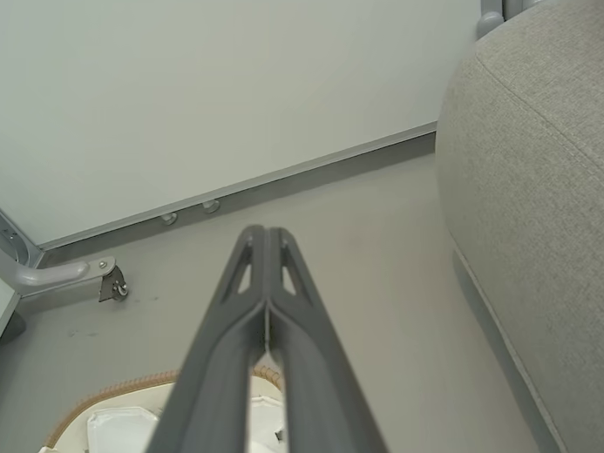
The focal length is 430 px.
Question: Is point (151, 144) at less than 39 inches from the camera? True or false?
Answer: true

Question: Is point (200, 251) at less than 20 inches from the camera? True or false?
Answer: false

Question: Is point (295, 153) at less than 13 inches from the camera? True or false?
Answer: false

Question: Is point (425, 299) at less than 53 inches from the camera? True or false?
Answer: true

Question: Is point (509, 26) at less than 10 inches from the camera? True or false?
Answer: false

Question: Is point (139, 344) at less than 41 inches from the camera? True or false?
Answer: true

